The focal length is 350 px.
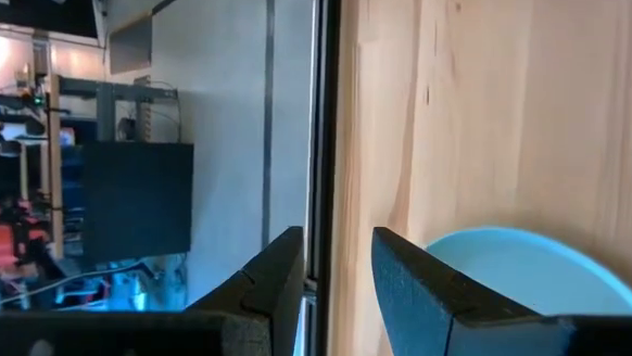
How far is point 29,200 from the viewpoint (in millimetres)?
2615

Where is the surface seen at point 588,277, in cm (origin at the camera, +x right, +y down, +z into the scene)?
(17.2, 6.3, 22.3)

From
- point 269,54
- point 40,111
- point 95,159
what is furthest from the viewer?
point 40,111

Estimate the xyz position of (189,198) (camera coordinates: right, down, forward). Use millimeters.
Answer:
(-929, 148, 2560)

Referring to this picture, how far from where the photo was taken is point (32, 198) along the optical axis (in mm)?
2626

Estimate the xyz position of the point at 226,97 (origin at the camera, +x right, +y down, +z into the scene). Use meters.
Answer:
(-0.567, -0.511, 2.219)

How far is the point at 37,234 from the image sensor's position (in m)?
2.653

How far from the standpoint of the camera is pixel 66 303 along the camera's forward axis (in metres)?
3.190

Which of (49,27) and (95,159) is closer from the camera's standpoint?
(95,159)

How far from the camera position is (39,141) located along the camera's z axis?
8.124 feet

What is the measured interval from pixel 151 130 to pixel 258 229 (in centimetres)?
153.5

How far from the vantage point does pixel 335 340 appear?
39.8 centimetres

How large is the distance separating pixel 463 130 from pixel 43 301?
11.609ft

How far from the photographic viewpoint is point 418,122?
1.029ft

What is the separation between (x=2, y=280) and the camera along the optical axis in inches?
101.35

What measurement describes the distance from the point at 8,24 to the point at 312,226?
16.120 ft

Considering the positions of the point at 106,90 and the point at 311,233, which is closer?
the point at 311,233

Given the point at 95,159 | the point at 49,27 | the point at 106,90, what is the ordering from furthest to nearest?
1. the point at 49,27
2. the point at 106,90
3. the point at 95,159

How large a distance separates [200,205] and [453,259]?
2.429 m

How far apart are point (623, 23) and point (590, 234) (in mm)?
130

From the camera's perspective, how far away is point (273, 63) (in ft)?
6.078

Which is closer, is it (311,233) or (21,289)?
(311,233)

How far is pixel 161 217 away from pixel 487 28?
254.4 centimetres
